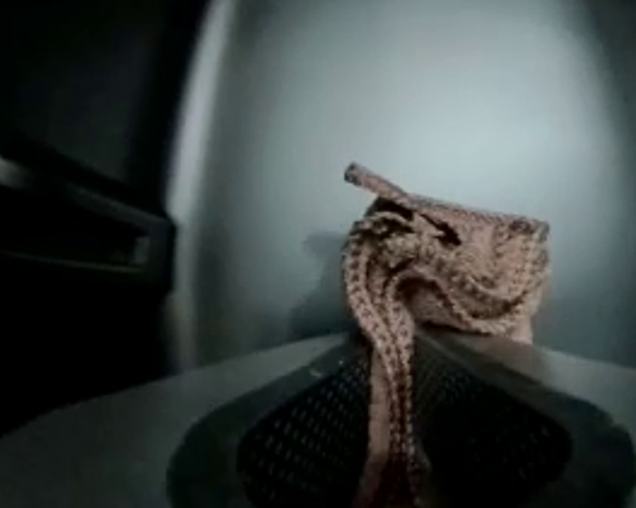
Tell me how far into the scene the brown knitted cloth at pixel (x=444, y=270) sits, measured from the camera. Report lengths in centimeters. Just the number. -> 10.8
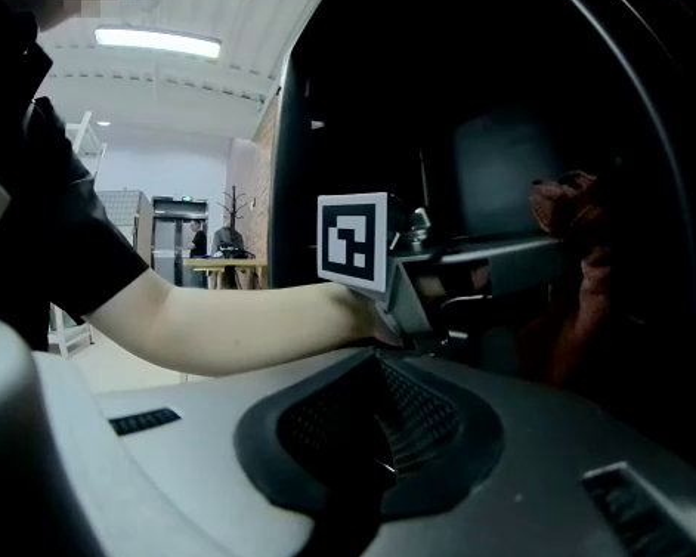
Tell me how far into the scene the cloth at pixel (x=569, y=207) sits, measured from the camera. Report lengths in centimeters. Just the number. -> 8.2
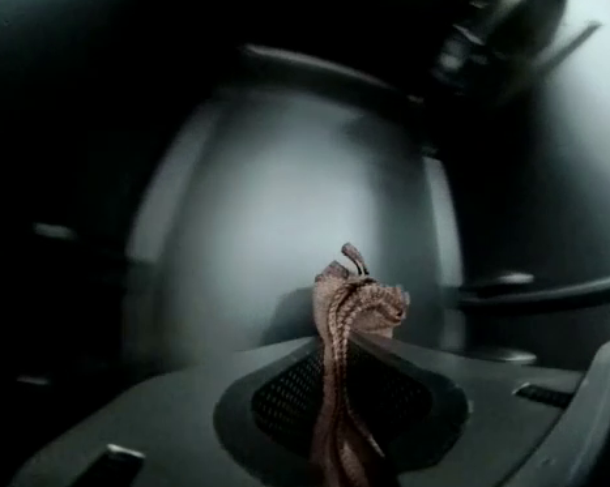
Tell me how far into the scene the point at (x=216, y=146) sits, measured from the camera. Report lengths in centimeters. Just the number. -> 17.1
